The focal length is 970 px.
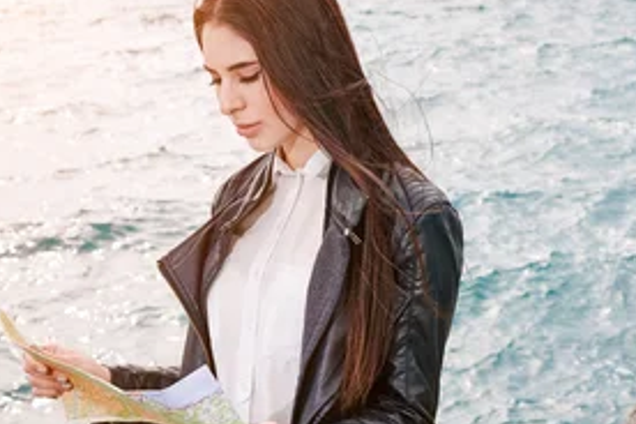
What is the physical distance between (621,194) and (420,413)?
62.0 ft

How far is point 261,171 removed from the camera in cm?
249

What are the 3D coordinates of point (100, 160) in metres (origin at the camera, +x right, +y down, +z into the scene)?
(-5.40, -1.28, 25.37)

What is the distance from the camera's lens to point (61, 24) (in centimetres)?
7364

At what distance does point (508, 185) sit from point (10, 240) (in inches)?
398

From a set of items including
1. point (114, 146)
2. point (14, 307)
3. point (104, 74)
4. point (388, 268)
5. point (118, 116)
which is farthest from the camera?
point (104, 74)

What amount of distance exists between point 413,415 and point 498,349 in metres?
10.3

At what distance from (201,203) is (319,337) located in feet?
60.7

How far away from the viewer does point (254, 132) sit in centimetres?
227

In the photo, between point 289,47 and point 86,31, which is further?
point 86,31

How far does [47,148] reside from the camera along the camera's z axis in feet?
88.3

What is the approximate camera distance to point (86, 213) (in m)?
19.6

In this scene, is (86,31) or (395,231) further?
(86,31)

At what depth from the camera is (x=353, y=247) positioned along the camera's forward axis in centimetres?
220

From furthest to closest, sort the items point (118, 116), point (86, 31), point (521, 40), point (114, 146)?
point (86, 31) → point (521, 40) → point (118, 116) → point (114, 146)

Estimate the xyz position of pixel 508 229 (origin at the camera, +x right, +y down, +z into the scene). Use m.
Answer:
(3.52, 0.31, 17.66)

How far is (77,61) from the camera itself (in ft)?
160

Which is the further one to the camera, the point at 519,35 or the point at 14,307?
the point at 519,35

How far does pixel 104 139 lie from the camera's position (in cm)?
2856

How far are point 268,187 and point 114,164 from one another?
74.7 ft

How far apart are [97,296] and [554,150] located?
45.0 ft

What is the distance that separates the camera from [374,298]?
6.97 feet

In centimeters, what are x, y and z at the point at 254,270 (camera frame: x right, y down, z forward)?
(-15, 14, 237)
